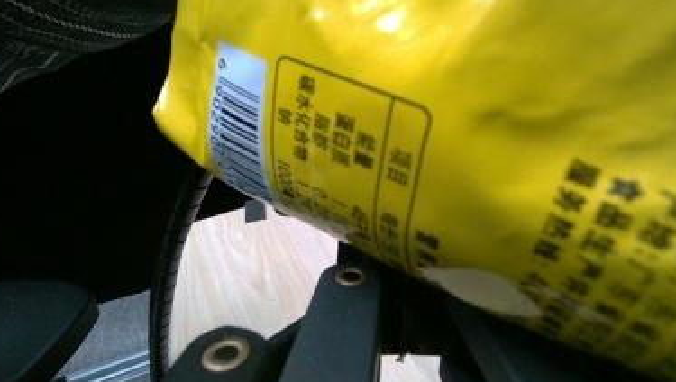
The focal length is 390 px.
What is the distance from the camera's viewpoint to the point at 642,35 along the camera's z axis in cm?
4.0

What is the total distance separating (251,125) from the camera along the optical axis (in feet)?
0.22

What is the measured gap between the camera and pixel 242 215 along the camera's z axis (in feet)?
1.37

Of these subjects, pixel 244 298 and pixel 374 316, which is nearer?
pixel 374 316

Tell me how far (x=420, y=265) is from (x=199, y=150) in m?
0.05

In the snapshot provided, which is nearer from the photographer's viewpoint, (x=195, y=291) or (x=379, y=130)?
(x=379, y=130)

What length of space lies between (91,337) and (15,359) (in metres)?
1.15

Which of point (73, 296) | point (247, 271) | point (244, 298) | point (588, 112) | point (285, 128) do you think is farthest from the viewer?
point (247, 271)

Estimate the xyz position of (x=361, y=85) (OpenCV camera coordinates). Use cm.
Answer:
(0.3, -1.5, 5.4)

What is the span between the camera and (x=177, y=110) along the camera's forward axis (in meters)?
0.08

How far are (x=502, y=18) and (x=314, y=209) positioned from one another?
0.04 metres

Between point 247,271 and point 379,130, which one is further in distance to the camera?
point 247,271

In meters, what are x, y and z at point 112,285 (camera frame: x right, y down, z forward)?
(-0.593, 0.249, 1.059)

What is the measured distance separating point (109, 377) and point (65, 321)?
981 mm

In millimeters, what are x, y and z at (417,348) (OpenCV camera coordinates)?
(17, 34, 85)

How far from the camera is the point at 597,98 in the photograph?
0.141ft

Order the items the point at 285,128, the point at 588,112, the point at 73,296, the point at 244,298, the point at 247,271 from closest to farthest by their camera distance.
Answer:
the point at 588,112, the point at 285,128, the point at 73,296, the point at 244,298, the point at 247,271

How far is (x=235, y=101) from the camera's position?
2.69 inches

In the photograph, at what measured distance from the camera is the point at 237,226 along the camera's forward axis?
40.0cm

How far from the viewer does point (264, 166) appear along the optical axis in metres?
0.07

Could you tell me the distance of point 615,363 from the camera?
0.174 ft

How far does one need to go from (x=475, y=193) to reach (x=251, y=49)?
0.04m

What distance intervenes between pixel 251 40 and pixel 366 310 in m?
0.05
